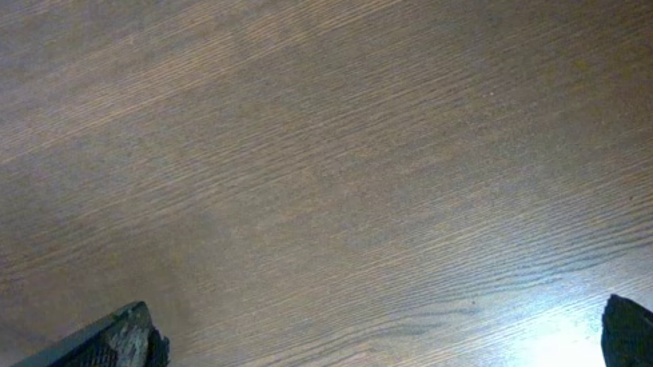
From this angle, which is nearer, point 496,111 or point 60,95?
point 496,111

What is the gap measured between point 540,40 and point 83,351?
38.9cm

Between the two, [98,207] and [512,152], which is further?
[98,207]

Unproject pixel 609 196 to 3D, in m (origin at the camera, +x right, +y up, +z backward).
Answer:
(0.243, -0.012, -0.351)

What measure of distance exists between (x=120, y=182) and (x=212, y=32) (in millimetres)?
156

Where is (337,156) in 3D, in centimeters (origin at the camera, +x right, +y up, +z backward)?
(1.0, 2.3, -37.7)

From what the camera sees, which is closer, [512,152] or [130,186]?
[512,152]

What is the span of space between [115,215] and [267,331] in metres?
0.17

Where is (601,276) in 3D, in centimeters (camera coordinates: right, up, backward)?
(23.6, -8.0, -35.3)

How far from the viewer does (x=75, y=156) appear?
0.41 metres

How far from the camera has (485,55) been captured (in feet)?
1.18

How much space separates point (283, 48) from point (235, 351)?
0.883ft

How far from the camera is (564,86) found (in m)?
0.35

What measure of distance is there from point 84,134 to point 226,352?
0.762ft

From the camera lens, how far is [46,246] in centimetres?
41.0

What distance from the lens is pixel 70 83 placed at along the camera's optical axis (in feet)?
1.33

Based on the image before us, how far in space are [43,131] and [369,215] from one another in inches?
11.93

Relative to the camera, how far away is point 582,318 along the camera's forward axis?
356mm

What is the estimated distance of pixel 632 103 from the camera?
347 mm

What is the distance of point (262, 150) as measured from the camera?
1.263 ft

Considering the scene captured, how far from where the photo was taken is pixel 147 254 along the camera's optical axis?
1.309ft
